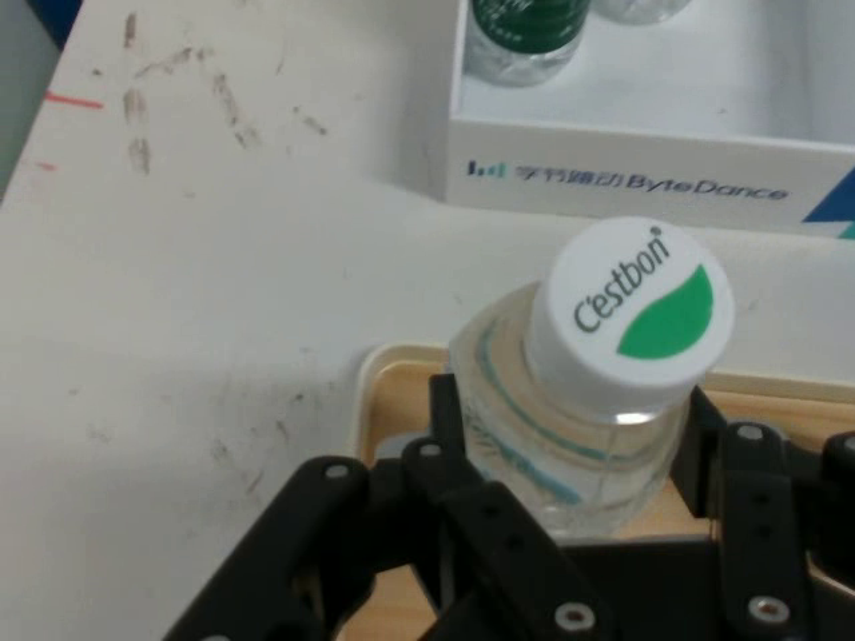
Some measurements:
Please work out how wide the round white cap at (631, 323) is.
[1] 31 mm [2] 13 mm [3] 20 mm
1

Which sits closer to the camera, the wooden tray at (811, 413) or the round white cap at (631, 323), in this frame?
[1] the round white cap [2] the wooden tray
1

For the log: distance between the wooden tray at (811, 413) and the round white cap at (631, 323)?
[1] 285 mm [2] 529 mm
1

